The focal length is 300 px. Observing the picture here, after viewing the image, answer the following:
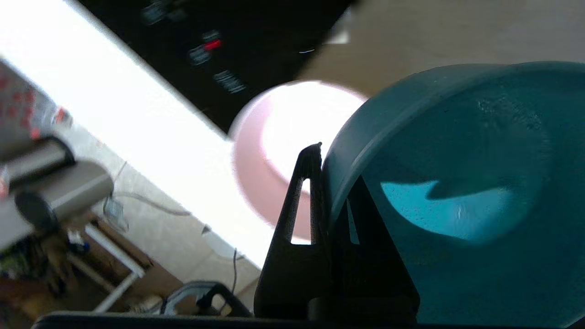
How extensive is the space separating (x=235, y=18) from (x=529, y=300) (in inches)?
9.56

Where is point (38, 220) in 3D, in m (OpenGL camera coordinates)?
(-1.030, -0.212, -1.187)

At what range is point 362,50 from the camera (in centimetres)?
21.6

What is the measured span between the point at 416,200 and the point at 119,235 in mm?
1695

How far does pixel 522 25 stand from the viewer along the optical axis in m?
0.19

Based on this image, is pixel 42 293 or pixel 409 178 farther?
pixel 42 293

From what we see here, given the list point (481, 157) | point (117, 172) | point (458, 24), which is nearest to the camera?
point (481, 157)

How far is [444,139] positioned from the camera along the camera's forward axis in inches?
5.52

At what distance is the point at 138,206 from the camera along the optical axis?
55.14 inches

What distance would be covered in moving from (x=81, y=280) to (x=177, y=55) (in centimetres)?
188.6

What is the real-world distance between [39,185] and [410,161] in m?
1.50

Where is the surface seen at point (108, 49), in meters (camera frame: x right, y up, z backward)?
(-0.162, 0.103, -0.257)

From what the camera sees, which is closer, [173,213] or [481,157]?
[481,157]

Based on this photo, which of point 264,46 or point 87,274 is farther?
point 87,274

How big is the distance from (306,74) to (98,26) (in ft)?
0.60

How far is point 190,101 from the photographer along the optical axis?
0.843 ft

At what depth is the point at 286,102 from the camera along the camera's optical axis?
241 mm

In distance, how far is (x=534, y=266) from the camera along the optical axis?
137 mm

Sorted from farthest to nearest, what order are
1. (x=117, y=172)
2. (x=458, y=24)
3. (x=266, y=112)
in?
1. (x=117, y=172)
2. (x=266, y=112)
3. (x=458, y=24)

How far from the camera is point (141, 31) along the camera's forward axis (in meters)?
0.24

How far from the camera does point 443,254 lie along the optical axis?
159mm

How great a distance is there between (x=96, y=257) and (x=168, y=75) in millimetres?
1749

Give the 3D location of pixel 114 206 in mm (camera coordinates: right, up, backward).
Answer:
(-868, -188, -1431)
